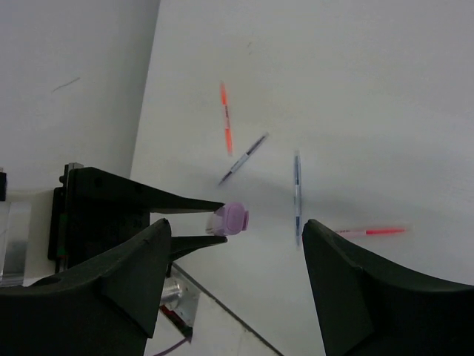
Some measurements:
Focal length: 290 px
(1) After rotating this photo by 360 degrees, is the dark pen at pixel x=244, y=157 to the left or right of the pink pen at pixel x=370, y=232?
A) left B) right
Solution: A)
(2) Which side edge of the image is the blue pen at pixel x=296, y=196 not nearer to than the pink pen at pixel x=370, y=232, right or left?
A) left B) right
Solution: B)
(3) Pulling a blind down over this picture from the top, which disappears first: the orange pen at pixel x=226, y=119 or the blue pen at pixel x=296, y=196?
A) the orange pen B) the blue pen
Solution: A)
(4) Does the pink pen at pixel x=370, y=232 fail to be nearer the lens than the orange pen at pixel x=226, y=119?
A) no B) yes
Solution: A)
